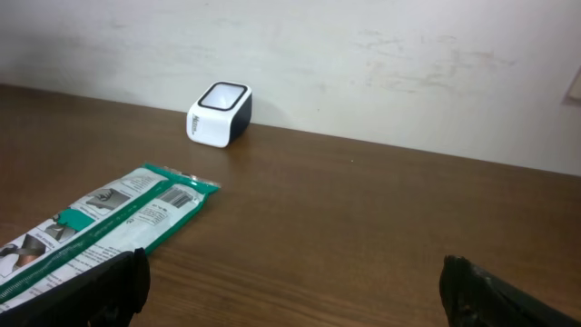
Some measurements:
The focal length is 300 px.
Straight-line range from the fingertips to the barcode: 31 centimeters.
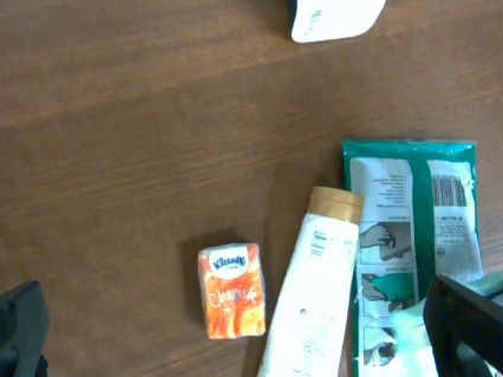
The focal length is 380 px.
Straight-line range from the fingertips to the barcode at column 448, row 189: 35 centimeters.
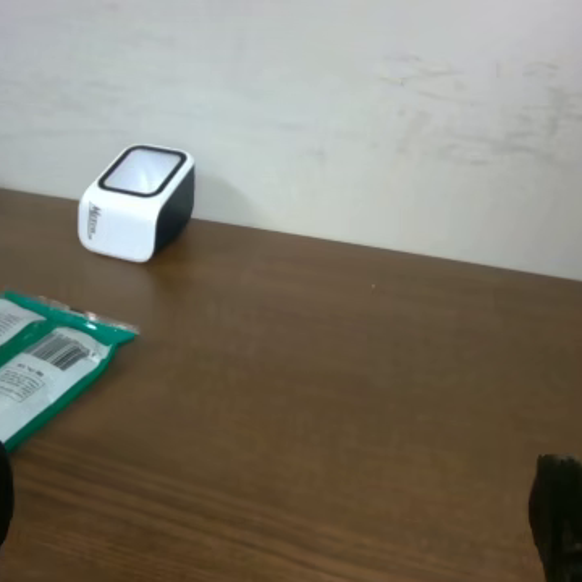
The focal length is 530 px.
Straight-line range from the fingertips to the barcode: 31 centimeters.
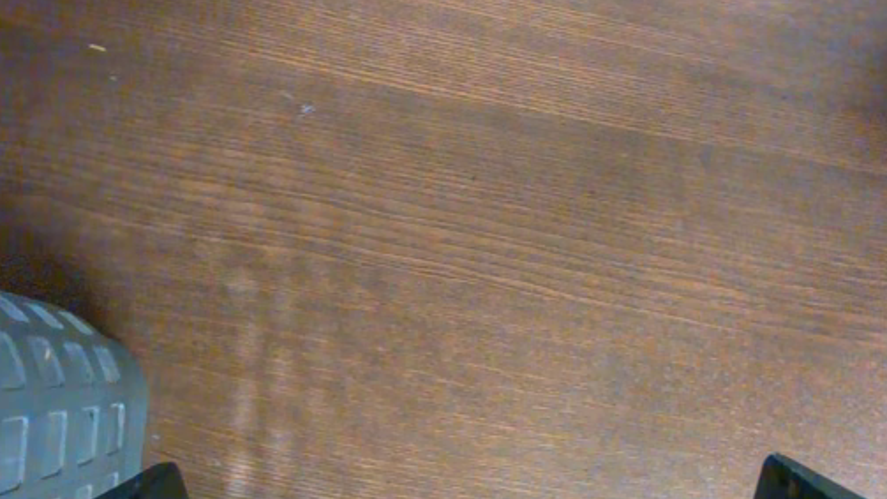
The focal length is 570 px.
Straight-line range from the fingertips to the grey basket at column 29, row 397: 20 centimeters.
